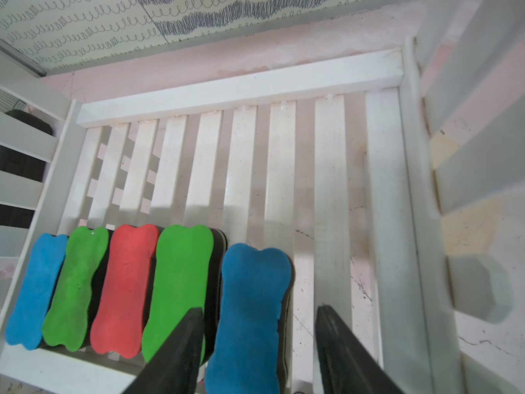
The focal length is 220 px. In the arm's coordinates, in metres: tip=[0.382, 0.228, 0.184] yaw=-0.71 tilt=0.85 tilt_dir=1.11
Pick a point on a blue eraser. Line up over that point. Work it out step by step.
Blue eraser: at (252, 273)
Spot straight below the gripper: (265, 314)
Error right in the image ≈ -0.007 m
Error up in the image ≈ 0.018 m
Image right, in the arm's axes = (cos(yaw), sin(yaw)) = (cos(-0.71), sin(-0.71)) = (0.758, -0.652)
Image up, in the arm's axes = (-sin(yaw), cos(yaw)) = (0.652, 0.758)
Move = error right × image right + error up × image up = -0.007 × (0.758, -0.652) + 0.018 × (0.652, 0.758) = (0.006, 0.018) m
New position = tip + move = (0.382, 0.228) + (0.006, 0.018) = (0.388, 0.246) m
Length of the move = √(0.006² + 0.018²) = 0.019 m
Lined up before the move (within 0.02 m)? 0.019 < 0.02, so yes
